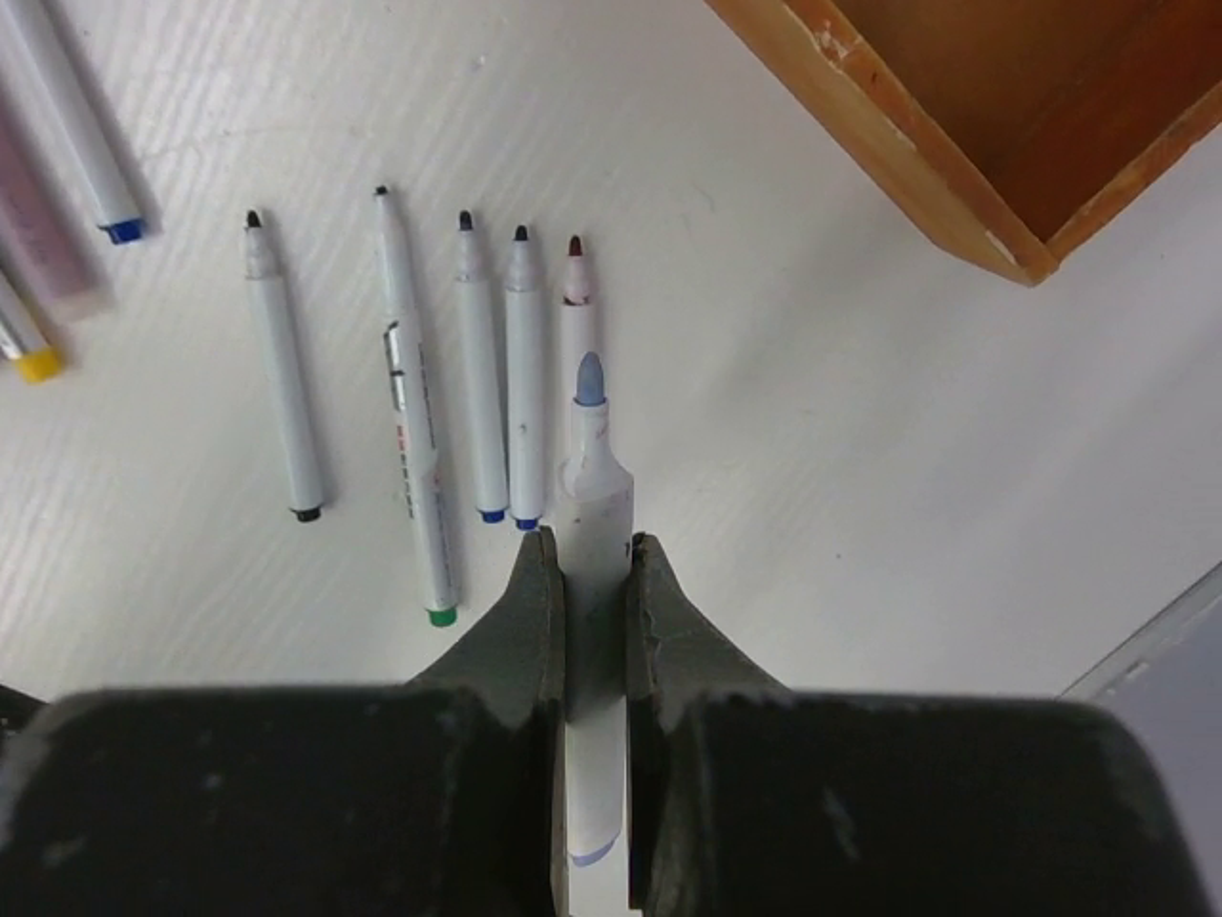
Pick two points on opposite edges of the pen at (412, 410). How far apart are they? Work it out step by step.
Actual size: about 12.9 cm
Edge pixels: (381, 186), (443, 625)
Size in the image = sqrt((443 - 381)^2 + (625 - 186)^2) = 443 px
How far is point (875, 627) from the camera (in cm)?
24.9
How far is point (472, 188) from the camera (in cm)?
18.5
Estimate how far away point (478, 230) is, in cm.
18.9
